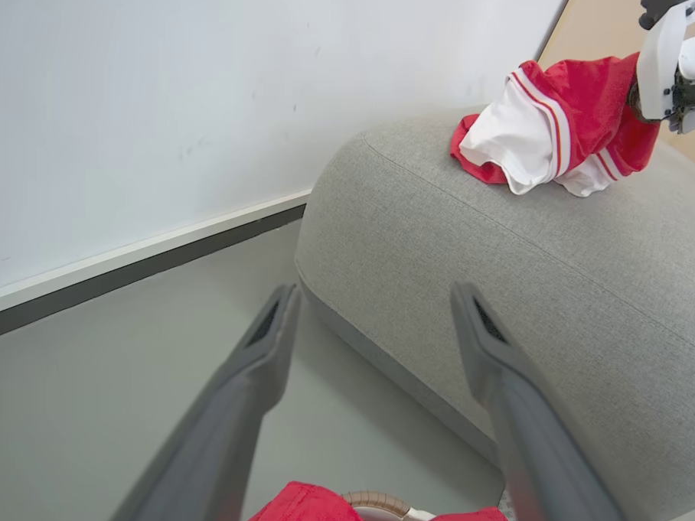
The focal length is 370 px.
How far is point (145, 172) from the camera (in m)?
0.499
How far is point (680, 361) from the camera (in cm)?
32.1
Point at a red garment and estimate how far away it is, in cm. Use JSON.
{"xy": [578, 90], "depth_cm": 38.7}
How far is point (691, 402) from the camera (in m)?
0.317
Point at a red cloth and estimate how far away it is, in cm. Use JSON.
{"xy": [306, 503], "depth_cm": 27.9}
